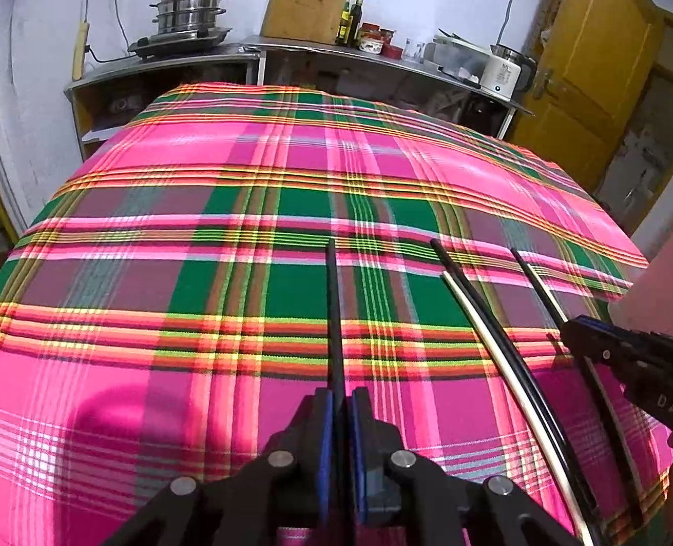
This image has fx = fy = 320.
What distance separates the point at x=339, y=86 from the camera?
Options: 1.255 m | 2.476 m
1.255 m
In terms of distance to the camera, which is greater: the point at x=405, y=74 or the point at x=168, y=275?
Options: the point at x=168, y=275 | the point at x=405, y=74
the point at x=405, y=74
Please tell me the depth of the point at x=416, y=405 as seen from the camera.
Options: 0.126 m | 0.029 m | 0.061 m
0.126 m
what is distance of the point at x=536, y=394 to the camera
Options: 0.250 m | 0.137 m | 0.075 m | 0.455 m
0.137 m
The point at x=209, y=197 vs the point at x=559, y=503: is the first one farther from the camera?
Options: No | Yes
Yes
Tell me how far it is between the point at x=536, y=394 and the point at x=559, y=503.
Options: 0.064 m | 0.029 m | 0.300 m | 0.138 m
0.064 m
